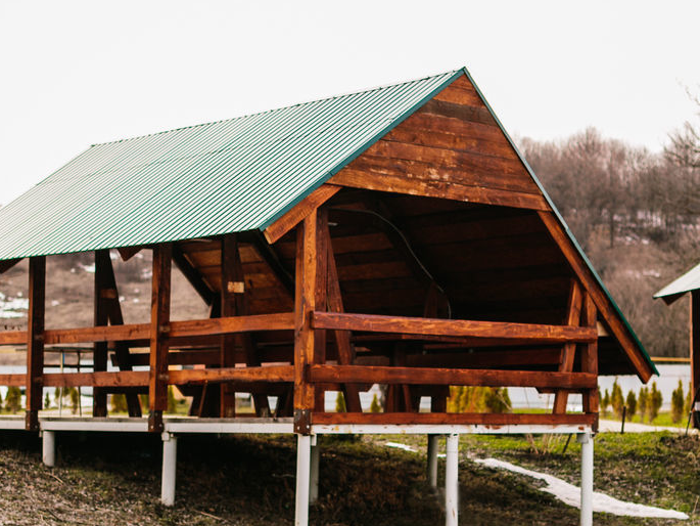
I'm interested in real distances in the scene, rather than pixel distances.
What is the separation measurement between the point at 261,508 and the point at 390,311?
4.10 metres

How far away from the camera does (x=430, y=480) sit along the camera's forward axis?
1653 centimetres

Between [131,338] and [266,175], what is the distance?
9.25 ft

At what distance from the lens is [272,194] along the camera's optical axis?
12.5 meters

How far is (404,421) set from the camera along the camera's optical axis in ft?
41.9

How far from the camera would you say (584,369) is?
14.6m

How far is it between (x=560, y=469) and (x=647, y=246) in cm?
5815

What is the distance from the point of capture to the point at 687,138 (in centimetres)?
3927

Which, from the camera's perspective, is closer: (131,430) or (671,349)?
(131,430)

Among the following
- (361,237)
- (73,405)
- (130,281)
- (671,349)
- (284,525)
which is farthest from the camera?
(130,281)

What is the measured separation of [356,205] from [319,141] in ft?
6.69

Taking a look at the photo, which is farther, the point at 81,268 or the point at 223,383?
the point at 81,268

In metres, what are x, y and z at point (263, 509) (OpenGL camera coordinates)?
(-1.08, -3.04, -14.23)

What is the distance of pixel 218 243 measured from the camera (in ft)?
54.9

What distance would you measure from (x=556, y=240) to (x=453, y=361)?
10.9ft

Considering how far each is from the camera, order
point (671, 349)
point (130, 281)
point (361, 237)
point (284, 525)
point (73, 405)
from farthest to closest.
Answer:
point (130, 281)
point (671, 349)
point (73, 405)
point (361, 237)
point (284, 525)

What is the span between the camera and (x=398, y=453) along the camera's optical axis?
18.6m

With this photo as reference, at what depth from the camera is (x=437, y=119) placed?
13202mm

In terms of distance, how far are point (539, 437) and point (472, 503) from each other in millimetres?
6445

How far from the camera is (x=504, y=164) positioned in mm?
13622

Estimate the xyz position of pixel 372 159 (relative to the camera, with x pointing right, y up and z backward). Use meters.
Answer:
(0.25, 1.14, -12.58)

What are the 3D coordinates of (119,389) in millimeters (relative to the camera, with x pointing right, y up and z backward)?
(-3362, -1837, -16687)

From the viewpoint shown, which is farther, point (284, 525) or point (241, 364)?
point (241, 364)
